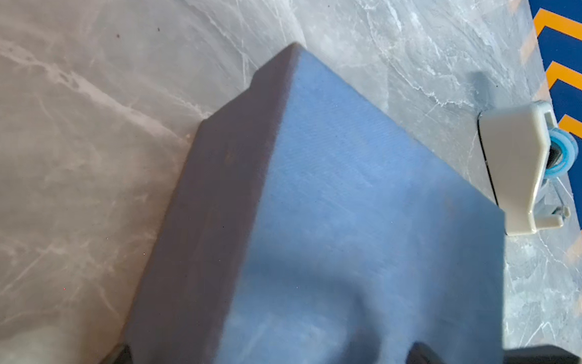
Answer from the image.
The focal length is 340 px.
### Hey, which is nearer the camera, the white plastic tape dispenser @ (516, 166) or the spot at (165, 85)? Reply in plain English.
The nearer one is the spot at (165, 85).

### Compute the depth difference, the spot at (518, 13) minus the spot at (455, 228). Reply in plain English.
It's 13.4 inches farther away.

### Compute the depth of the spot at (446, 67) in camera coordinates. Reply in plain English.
Close to 12.7 inches.

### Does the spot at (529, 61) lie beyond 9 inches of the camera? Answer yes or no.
yes

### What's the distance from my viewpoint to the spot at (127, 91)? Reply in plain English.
5.4 inches, roughly.

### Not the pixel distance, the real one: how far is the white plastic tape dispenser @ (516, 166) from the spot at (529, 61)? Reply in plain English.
Approximately 9.4 inches.

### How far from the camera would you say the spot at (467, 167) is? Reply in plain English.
The depth is 12.8 inches.

